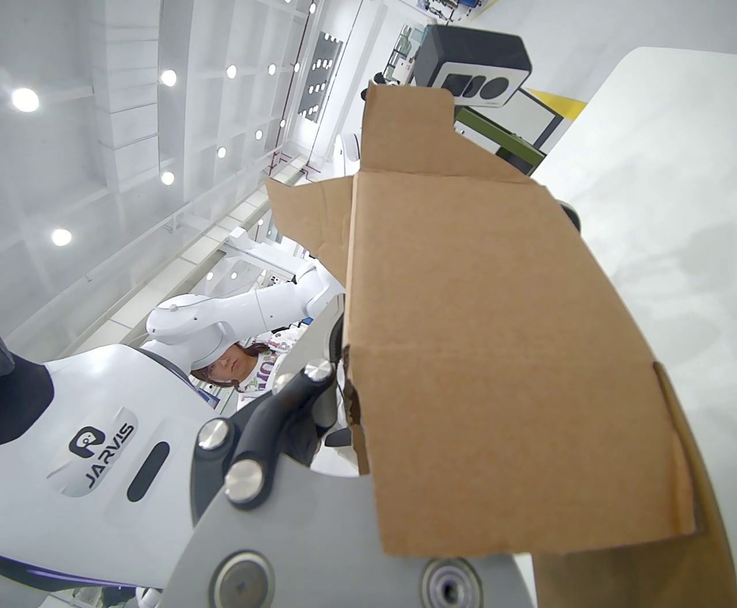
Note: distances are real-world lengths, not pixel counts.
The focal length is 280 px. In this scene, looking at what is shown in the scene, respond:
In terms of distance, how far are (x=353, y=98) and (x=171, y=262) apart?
17.046ft

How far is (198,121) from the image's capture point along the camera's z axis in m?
4.704

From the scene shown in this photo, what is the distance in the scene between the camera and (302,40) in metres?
6.044

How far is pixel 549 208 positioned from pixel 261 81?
7404 millimetres

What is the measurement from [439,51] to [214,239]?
252.45 inches

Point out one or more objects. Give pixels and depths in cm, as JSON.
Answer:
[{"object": "ceiling", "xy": [87, 115], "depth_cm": 331.7}]

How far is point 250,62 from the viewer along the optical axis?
16.730ft

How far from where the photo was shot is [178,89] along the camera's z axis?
4.183 metres

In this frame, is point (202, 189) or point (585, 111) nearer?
point (585, 111)

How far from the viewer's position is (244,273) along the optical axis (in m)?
5.689

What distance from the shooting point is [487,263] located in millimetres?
76

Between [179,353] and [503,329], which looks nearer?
[503,329]

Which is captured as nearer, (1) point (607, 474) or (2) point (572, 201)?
(1) point (607, 474)

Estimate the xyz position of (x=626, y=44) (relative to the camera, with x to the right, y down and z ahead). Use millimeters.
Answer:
(1192, -1082, 1044)

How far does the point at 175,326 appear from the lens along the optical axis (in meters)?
0.469

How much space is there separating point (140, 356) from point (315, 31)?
8.017 meters

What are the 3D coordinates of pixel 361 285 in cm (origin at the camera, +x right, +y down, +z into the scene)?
(0.0, -0.1, 7.3)

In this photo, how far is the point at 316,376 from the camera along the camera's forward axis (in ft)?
0.267
